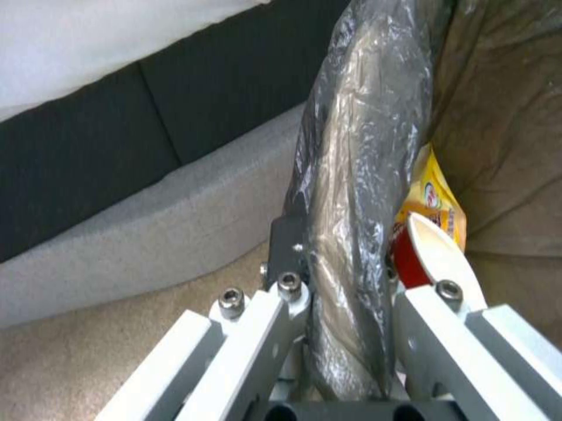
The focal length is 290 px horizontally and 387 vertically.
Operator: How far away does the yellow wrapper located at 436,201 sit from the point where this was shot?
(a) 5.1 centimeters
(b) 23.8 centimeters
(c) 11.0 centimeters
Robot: b
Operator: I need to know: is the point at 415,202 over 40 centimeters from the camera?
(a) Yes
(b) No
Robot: b
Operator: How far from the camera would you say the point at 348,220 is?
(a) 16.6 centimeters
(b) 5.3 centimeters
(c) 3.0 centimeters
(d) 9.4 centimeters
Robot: d
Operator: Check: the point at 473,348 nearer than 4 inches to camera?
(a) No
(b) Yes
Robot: b
